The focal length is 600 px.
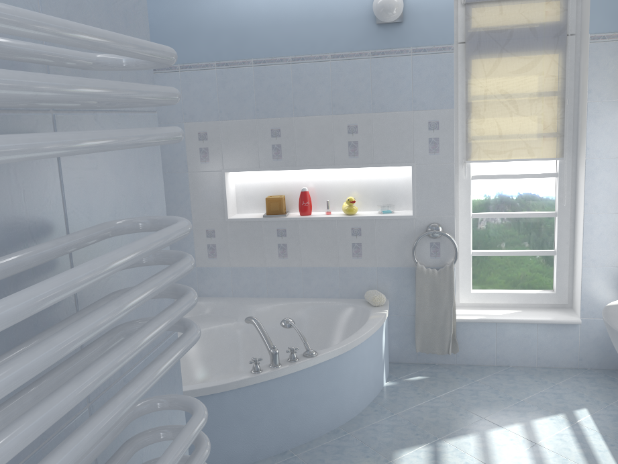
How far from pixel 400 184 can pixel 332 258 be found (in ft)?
2.19

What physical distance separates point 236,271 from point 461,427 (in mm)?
1800

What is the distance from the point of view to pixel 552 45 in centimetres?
363

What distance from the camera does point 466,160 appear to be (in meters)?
3.86

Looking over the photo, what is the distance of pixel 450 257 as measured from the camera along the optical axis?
151 inches

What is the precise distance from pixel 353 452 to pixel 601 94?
8.10ft

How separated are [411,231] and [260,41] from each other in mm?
1556

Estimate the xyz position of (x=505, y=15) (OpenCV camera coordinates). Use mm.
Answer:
(1208, -1332, 3647)

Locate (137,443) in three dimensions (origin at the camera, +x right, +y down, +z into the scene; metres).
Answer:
(-0.20, 0.25, 0.70)

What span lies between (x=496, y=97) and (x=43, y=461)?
3.75 meters

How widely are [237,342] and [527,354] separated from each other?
1.88 metres

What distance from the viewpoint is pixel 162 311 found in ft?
1.93

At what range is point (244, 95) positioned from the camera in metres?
3.88

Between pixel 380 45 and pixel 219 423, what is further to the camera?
pixel 380 45

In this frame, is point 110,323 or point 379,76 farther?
point 379,76

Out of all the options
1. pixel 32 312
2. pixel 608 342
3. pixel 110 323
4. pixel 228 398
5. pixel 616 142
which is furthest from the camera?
pixel 608 342

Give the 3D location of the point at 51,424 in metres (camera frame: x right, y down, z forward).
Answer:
(-0.17, 0.13, 0.40)

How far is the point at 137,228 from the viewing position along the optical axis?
67 centimetres

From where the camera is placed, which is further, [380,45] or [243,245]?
[243,245]

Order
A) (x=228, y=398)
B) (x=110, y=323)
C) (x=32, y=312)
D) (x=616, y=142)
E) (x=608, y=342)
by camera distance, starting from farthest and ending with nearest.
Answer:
(x=608, y=342), (x=616, y=142), (x=228, y=398), (x=110, y=323), (x=32, y=312)

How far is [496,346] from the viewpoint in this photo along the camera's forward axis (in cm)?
388

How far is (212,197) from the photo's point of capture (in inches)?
160

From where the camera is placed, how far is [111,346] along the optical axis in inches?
25.5
